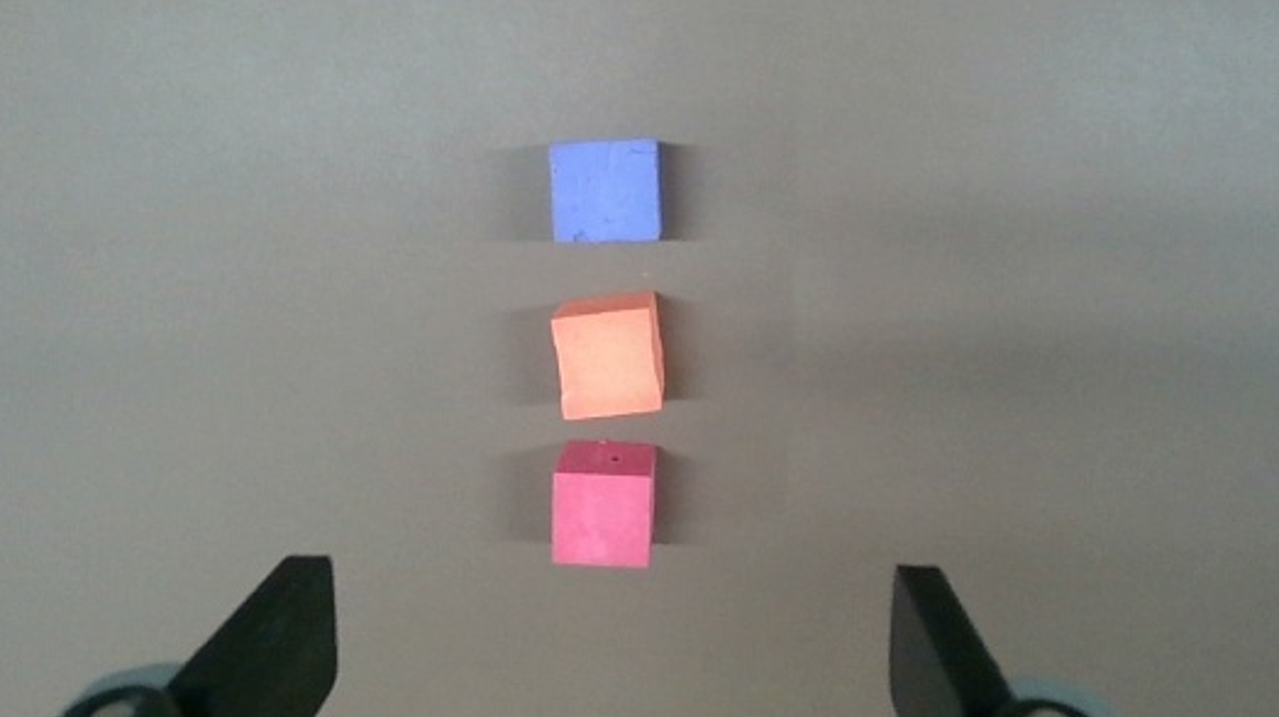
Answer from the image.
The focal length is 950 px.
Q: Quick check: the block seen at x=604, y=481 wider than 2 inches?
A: yes
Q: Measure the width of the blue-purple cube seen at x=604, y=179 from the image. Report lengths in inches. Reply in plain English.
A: Roughly 2.5 inches.
